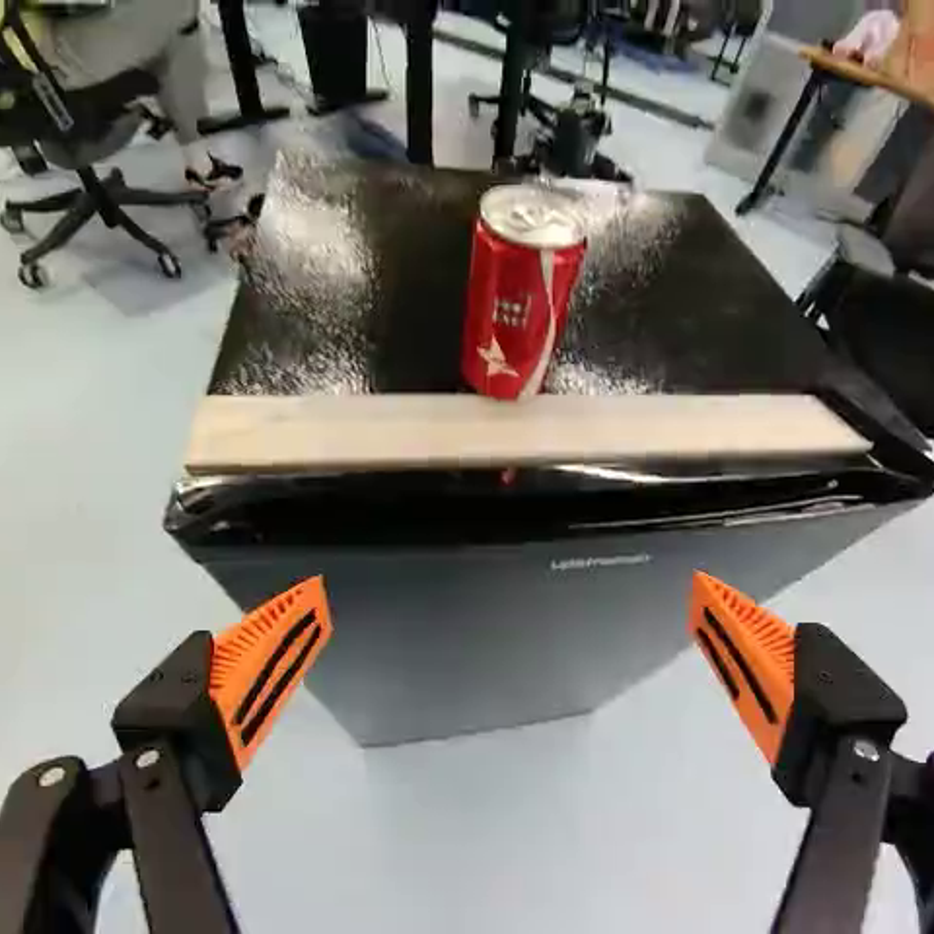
Give an estimate of the overall length of the pale strip. Use millimetres. Just the number. -> 420
Could you work out the distance between the pale strip and the black fridge? Use millimetres. Just the number. -> 213
From the camera's point of view, is the pale strip or the red can farther away? -> pale strip
depth from camera for the black fridge
Use millimetres. Just the number. -> 357
